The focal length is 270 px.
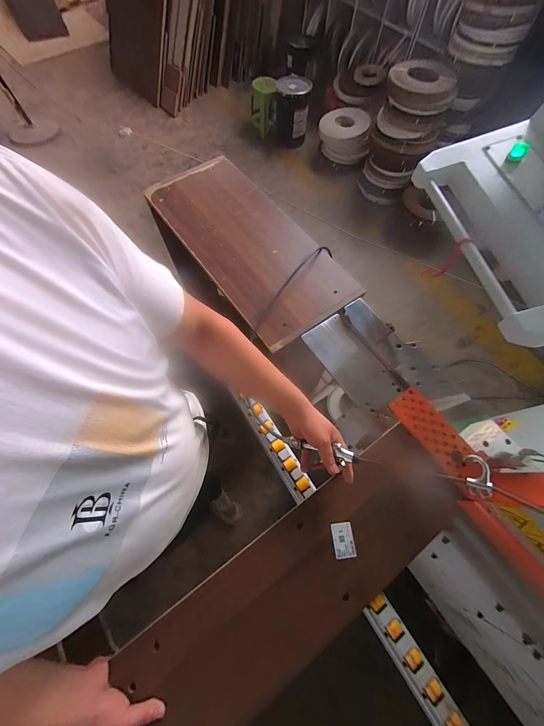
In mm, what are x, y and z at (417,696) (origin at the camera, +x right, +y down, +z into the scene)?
(260, 596, 477)

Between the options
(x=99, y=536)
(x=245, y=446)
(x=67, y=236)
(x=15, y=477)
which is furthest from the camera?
(x=245, y=446)

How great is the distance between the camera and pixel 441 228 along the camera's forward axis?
1.85 meters

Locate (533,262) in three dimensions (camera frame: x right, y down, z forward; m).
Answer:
(0.511, -0.197, 0.521)

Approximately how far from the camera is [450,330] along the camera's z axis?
1772 millimetres

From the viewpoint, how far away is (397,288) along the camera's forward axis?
196.4 centimetres

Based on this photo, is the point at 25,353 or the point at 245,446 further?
the point at 245,446

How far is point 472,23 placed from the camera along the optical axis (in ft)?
5.15

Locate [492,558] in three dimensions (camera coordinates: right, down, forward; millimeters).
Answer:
(454, 403, 548)

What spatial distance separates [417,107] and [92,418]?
8.166 feet

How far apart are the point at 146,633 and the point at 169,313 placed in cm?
59.2

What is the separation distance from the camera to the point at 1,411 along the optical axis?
0.17m

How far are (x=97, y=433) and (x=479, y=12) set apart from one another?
9.100 feet

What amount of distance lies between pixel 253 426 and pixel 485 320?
1849 millimetres

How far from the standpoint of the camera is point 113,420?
0.24 metres

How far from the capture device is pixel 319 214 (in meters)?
2.21

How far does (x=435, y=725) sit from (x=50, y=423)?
779mm

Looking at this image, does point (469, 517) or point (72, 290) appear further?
point (469, 517)

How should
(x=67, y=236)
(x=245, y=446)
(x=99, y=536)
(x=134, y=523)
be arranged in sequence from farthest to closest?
(x=245, y=446), (x=134, y=523), (x=99, y=536), (x=67, y=236)

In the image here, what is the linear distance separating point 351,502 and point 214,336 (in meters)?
0.43

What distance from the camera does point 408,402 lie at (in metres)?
0.59

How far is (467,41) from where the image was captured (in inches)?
66.16

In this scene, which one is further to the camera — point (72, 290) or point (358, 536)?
point (358, 536)
